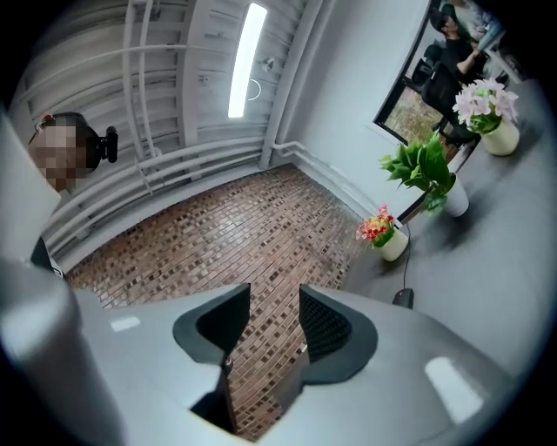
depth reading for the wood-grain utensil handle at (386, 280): Not in view.
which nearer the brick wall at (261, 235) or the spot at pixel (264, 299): The spot at pixel (264, 299).
